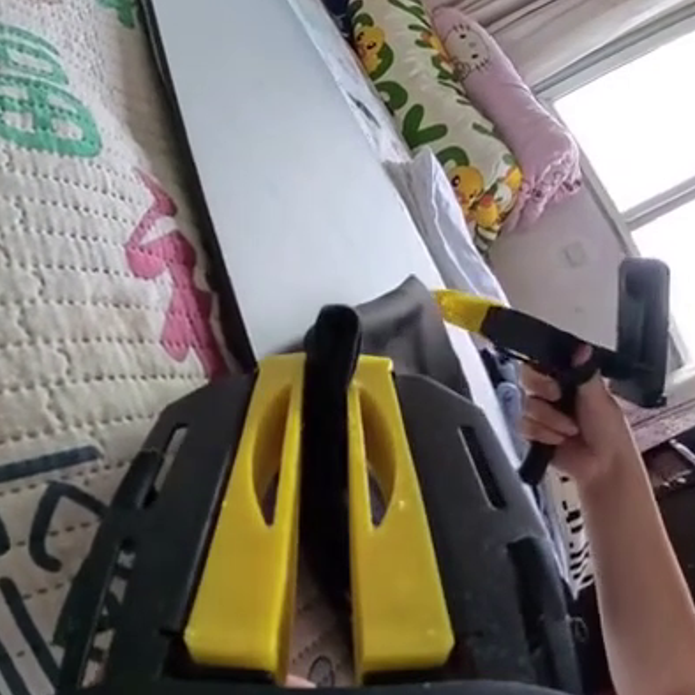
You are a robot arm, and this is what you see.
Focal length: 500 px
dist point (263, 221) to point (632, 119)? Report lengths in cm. 264.4 centimeters.
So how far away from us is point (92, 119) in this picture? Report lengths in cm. 21.3 centimeters.
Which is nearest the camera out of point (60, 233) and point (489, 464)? Point (489, 464).
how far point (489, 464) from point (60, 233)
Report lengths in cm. 17.1 centimeters.
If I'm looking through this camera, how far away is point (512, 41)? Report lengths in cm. 206.4 centimeters.
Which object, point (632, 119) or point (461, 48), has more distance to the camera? Point (632, 119).
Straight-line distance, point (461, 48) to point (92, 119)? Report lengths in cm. 197.6 centimeters.
